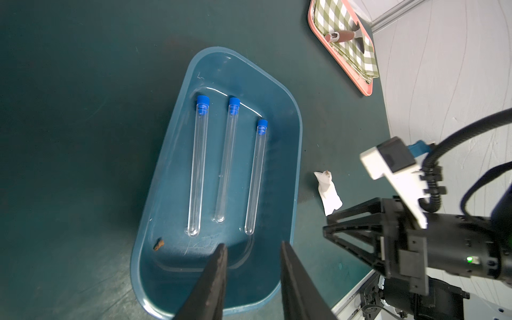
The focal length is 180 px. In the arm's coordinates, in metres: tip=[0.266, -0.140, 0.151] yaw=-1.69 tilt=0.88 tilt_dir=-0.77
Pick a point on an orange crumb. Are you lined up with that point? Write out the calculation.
Orange crumb: at (159, 244)
Where the gripper would land, going straight down: (183, 223)
Gap right in the picture ≈ -0.023 m
Gap up in the picture ≈ -0.018 m
Picture right, in the arm's axes = (cos(yaw), sin(yaw)) = (cos(-1.69), sin(-1.69)) = (-0.119, -0.993)
Picture up, in the arm's axes = (-sin(yaw), cos(yaw)) = (0.993, -0.119)
Move = gap right × picture right + gap up × picture up = -0.023 × (-0.119, -0.993) + (-0.018) × (0.993, -0.119) = (-0.015, 0.025) m
Target = tip + move = (0.266, -0.140) + (-0.015, 0.025) = (0.251, -0.115) m
Distance to move = √((-0.015)² + 0.025²) = 0.029 m
Lined up (within 0.02 m)? 0.029 ≥ 0.02, so no
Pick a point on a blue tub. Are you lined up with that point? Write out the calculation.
Blue tub: at (296, 155)
Where the gripper would land, going straight down: (183, 223)
Gap right in the picture ≈ 0.125 m
Gap up in the picture ≈ 0.076 m
Picture right, in the arm's axes = (cos(yaw), sin(yaw)) = (cos(-1.69), sin(-1.69)) = (-0.119, -0.993)
Picture up, in the arm's axes = (-sin(yaw), cos(yaw)) = (0.993, -0.119)
Move = gap right × picture right + gap up × picture up = 0.125 × (-0.119, -0.993) + 0.076 × (0.993, -0.119) = (0.061, -0.133) m
Target = tip + move = (0.266, -0.140) + (0.061, -0.133) = (0.327, -0.273) m
Distance to move = √(0.061² + (-0.133)²) = 0.146 m
Lined up (within 0.02 m)? 0.146 ≥ 0.02, so no
